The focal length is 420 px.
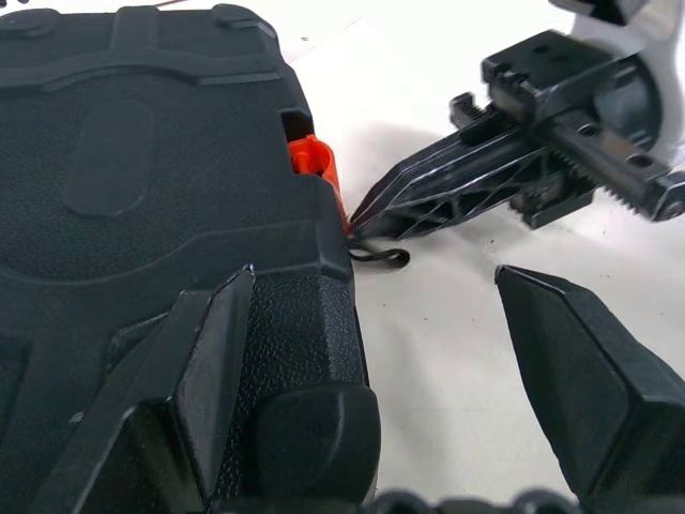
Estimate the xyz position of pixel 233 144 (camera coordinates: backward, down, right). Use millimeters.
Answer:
(-132, -37, -35)

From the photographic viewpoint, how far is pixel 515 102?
14.1cm

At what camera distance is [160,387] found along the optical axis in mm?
60

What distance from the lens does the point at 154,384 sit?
2.39 inches

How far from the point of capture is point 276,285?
0.103 m

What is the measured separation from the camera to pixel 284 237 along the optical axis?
11.1 cm

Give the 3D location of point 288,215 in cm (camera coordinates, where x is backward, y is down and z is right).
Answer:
(-11.6, -1.2, -1.5)

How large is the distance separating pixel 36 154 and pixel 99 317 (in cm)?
6.4

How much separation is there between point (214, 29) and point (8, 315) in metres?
0.130

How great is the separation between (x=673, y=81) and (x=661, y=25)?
0.055ft

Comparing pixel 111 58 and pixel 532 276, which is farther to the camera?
pixel 111 58

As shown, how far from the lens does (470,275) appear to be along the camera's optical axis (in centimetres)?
16.9

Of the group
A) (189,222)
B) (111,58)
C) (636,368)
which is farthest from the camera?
(111,58)

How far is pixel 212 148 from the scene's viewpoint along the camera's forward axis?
0.427ft

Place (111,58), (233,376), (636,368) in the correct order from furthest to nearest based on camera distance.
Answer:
(111,58) → (233,376) → (636,368)

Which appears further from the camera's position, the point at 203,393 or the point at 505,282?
the point at 505,282

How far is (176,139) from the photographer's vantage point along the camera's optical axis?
5.14 inches

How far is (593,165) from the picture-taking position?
0.122 m

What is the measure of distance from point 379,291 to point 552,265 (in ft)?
0.249

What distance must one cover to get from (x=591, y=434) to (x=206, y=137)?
12.6 cm

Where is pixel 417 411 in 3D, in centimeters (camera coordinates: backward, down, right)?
(-13.4, 4.8, 2.4)

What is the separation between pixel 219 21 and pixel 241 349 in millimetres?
139

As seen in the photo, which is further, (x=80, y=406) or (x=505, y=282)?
(x=505, y=282)
